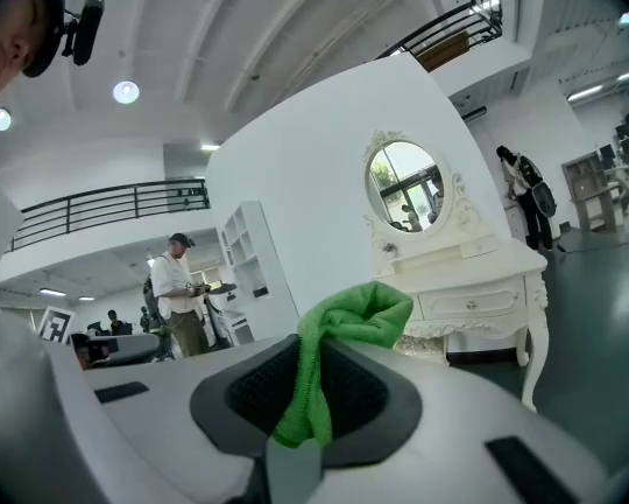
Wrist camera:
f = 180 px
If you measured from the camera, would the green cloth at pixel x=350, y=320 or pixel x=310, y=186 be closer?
the green cloth at pixel x=350, y=320
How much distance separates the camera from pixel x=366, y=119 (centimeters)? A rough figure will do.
99 cm
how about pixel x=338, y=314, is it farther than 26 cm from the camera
no
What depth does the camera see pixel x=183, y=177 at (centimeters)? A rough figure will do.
373 cm
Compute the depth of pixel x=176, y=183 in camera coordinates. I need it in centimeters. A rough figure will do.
342 cm
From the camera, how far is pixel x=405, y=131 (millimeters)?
832 mm
